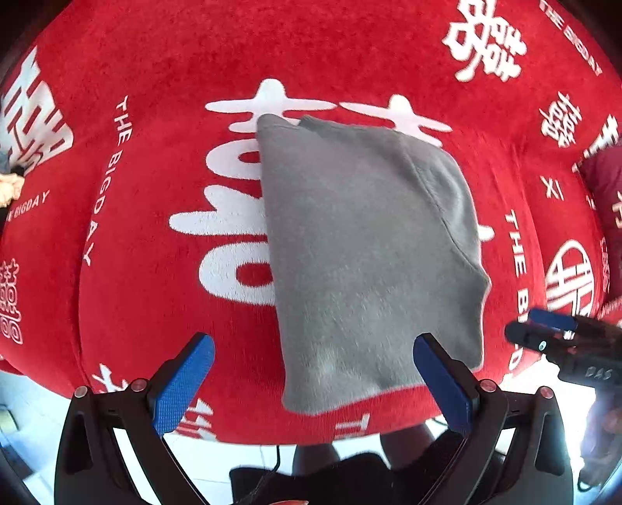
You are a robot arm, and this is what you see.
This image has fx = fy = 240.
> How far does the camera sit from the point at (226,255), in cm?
23.5 centimeters
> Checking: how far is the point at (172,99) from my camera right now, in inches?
10.1 inches
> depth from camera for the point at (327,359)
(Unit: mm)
174 millimeters
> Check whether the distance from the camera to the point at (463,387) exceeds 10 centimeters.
no
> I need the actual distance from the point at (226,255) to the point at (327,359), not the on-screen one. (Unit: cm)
14.3 centimeters
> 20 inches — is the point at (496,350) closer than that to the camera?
yes
